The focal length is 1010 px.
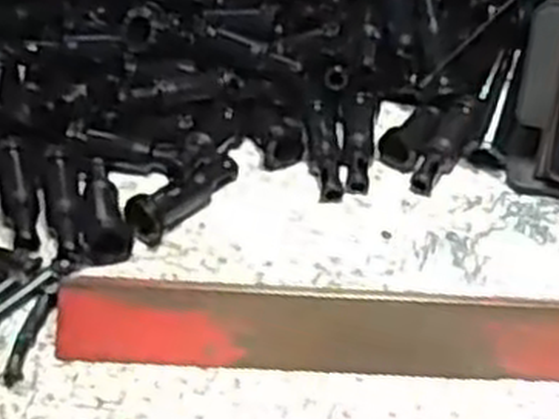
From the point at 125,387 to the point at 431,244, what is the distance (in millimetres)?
172

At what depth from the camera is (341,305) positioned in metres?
0.47

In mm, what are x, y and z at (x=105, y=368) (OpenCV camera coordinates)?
(-79, 74, 477)

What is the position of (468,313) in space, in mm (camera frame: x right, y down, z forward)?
(89, 49, 468)

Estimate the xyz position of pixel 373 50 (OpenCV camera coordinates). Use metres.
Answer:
(0.054, -0.091, 0.575)

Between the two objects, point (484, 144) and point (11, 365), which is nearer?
point (11, 365)

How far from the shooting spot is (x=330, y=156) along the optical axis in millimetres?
557

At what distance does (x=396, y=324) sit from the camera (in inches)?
18.44

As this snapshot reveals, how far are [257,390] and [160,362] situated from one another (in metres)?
0.05

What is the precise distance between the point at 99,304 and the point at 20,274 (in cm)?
5.5

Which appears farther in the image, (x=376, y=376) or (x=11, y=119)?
(x=11, y=119)

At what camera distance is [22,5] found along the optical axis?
649 mm

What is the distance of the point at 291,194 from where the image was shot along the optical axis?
21.90 inches

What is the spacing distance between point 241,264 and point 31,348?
0.353ft

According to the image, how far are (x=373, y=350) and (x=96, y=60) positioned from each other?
25.1 centimetres

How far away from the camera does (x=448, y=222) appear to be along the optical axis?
536 mm

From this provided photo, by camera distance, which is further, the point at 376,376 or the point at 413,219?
the point at 413,219

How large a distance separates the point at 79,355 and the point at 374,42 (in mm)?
241

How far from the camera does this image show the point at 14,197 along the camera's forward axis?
1.770 feet

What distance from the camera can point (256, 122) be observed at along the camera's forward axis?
58.6cm

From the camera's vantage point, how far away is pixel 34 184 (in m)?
0.55
